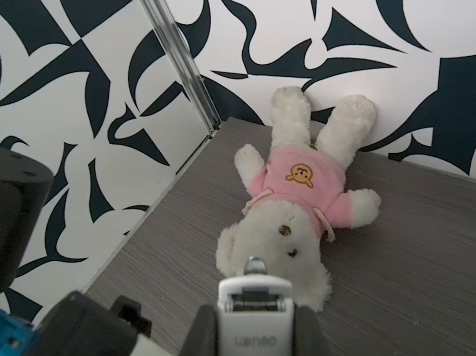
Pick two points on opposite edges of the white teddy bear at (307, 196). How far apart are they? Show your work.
True size ≈ 19.1 cm
Endpoints: (244, 184), (378, 210)
Size in pixels = √((378 − 244)² + (210 − 184)²) = 136 px
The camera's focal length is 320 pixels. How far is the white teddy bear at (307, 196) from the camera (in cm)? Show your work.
Depth = focal length × true size ÷ size in pixels = 320 × 19.1 ÷ 136 = 44.9 cm
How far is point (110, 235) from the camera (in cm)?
65.4
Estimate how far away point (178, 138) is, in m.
0.741
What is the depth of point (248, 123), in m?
0.710
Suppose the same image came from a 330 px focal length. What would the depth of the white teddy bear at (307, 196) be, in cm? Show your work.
Depth = focal length × true size ÷ size in pixels = 330 × 19.1 ÷ 136 = 46.3 cm
